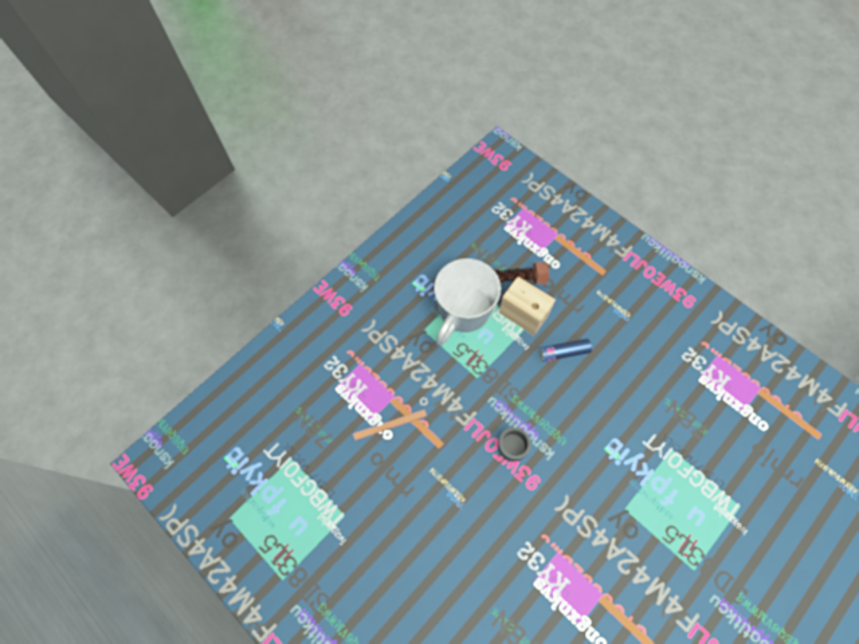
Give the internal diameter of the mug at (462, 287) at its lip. 85 millimetres.
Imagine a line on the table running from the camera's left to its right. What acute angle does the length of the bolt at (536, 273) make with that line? 4 degrees.
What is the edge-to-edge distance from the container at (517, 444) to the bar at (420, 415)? 102 millimetres.
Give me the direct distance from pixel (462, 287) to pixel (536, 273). 110 millimetres.
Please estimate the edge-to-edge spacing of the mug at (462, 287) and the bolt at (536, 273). 13 millimetres.
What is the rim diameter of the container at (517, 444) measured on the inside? 33 millimetres.
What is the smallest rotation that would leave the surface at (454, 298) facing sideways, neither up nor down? 89 degrees.
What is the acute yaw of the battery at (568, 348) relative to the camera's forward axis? 81 degrees.
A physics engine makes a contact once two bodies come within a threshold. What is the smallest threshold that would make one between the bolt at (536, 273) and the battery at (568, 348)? 94 millimetres.
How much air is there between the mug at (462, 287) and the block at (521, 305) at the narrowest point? 6 millimetres.
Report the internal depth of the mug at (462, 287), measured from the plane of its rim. 65 millimetres.
